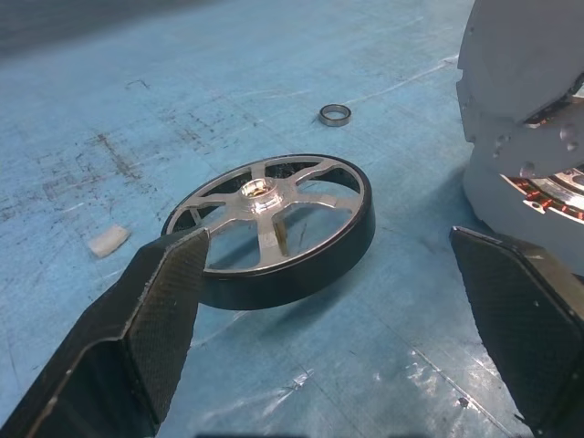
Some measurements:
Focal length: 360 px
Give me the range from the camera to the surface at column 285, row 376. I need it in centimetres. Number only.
12.3
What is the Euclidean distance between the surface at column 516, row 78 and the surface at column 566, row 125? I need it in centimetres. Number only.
2.3
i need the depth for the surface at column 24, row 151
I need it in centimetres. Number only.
21.9
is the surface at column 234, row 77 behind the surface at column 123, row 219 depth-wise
Yes.
